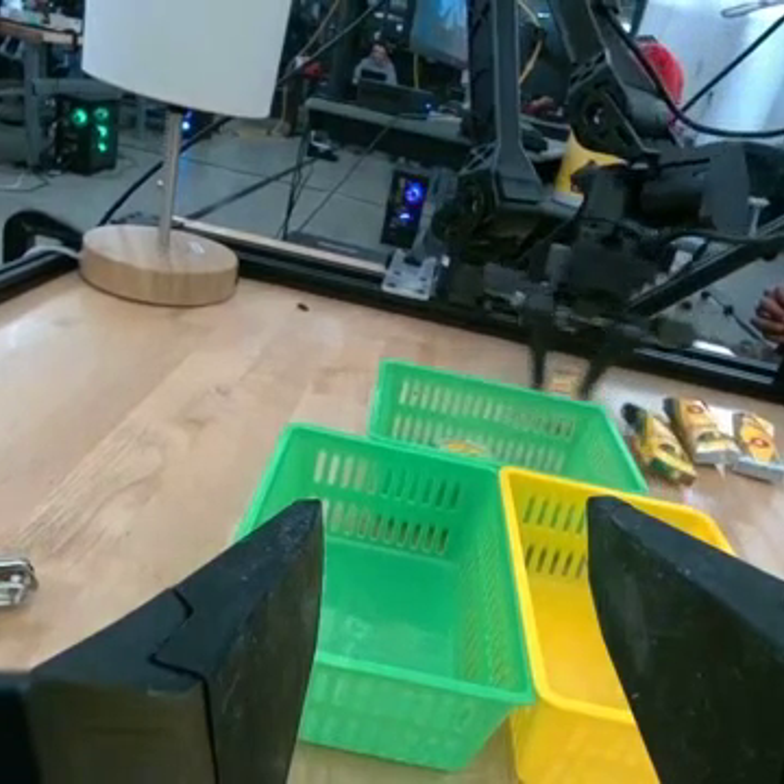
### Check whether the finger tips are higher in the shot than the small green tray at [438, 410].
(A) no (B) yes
A

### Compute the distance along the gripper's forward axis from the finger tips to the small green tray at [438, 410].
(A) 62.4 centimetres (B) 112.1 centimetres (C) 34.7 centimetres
C

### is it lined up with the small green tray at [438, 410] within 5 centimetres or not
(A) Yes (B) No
B

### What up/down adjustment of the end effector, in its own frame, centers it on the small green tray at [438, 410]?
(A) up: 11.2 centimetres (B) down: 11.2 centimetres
B

